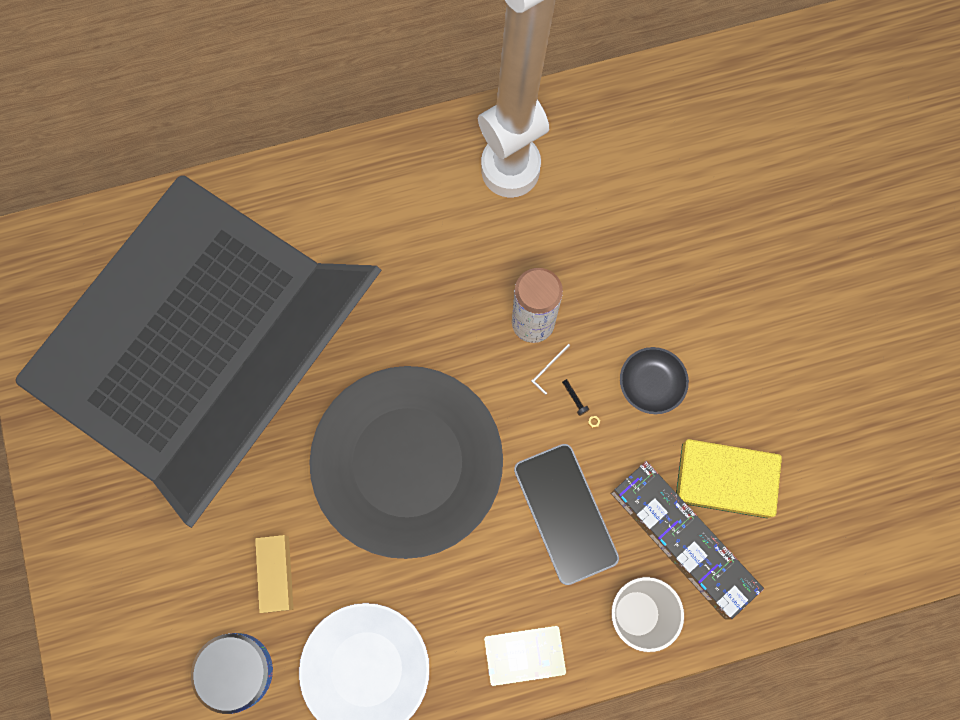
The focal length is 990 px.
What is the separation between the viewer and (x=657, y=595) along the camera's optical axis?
3.658 ft

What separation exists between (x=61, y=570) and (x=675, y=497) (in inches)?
28.14

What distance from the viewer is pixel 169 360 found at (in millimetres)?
1201

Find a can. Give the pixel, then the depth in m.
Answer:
(231, 673), 1.092 m

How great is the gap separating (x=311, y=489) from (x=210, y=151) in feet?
4.469

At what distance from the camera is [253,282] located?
1.224 metres

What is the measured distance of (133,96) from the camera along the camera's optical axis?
7.665 ft

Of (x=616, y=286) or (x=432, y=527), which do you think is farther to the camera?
(x=616, y=286)

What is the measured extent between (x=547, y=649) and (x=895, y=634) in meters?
1.218

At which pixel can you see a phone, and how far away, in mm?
[566, 514], 1159 mm

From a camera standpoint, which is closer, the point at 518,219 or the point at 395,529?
the point at 395,529

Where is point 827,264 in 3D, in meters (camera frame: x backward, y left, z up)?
(-1.240, -0.434, 0.119)

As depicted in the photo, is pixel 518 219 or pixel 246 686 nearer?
pixel 246 686

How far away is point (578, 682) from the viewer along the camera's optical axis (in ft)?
3.681

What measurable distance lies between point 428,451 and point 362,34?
150.2 centimetres

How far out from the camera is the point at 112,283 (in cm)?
122.5

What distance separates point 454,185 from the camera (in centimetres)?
126.7

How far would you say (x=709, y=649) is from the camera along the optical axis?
1.130 m

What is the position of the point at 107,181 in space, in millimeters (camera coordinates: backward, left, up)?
(-2285, 857, 411)
